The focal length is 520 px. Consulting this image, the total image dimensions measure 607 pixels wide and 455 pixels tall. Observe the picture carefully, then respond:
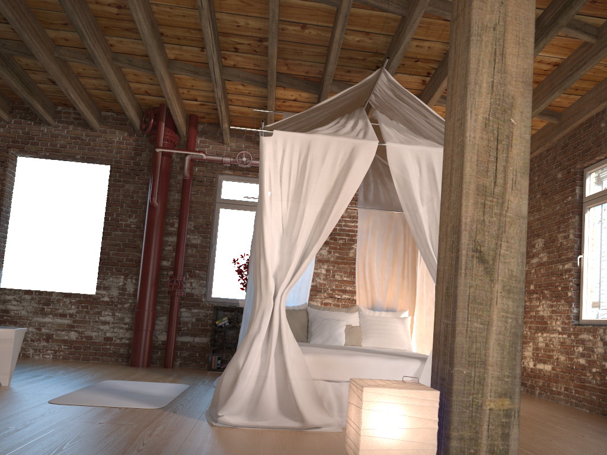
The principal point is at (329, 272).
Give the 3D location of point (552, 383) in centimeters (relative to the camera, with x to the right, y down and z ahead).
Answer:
(262, 129, 613)

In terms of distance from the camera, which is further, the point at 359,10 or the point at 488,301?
the point at 359,10

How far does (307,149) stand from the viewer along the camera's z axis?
3.81m

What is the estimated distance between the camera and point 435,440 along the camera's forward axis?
205 cm

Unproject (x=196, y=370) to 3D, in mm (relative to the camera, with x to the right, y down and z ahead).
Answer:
(-1698, 1254, 6695)

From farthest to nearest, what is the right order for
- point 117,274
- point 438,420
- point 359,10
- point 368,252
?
point 117,274 > point 368,252 > point 359,10 > point 438,420

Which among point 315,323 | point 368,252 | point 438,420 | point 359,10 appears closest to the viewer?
point 438,420

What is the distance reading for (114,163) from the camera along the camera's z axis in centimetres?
709

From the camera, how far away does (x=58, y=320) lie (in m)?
6.83

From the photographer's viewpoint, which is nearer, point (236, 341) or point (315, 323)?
point (315, 323)

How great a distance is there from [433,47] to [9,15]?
3.89 m

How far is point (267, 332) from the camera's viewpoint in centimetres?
374

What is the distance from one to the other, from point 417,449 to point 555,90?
4628 mm

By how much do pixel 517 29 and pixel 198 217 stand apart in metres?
5.58

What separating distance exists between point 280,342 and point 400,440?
6.08ft

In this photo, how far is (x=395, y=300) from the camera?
6.09 metres

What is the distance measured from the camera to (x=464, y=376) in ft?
6.82

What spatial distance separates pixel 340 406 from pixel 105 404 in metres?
1.75

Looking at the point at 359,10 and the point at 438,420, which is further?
the point at 359,10

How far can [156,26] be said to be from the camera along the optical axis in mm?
5059

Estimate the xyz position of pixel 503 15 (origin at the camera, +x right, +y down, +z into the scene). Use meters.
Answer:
(0.74, -1.10, 2.23)

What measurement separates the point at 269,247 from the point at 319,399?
112cm

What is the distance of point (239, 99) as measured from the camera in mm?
6510
